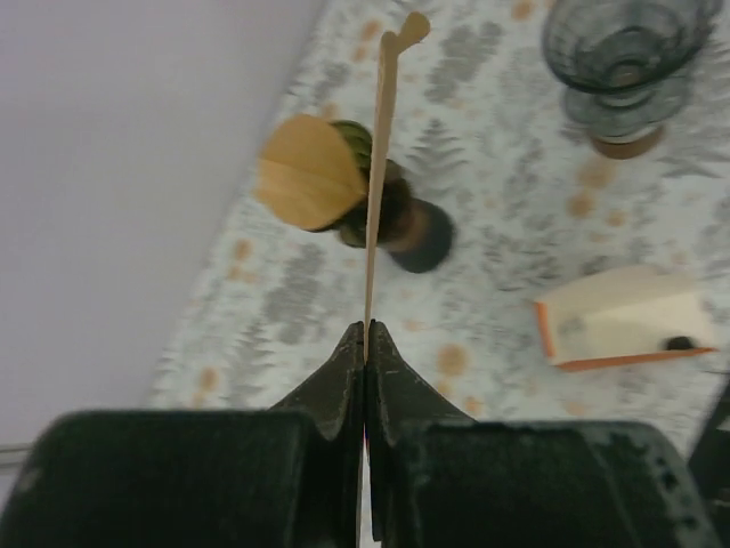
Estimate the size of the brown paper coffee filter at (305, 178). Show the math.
Physical span ≈ 9.0 cm
Edge pixels: (272, 212), (344, 140)
Span in the image = √((344 − 272)² + (212 − 140)²) = 102 px
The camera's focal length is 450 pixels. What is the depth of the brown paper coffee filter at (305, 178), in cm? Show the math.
Depth = focal length × physical span ÷ span in the image = 450 × 9.0 ÷ 102 = 39.7 cm
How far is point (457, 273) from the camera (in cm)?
54.0
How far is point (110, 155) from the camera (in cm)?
60.5
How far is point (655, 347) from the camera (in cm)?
41.5
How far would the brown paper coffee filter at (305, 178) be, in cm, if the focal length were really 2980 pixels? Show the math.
Depth = focal length × physical span ÷ span in the image = 2980 × 9.0 ÷ 102 = 262.9 cm
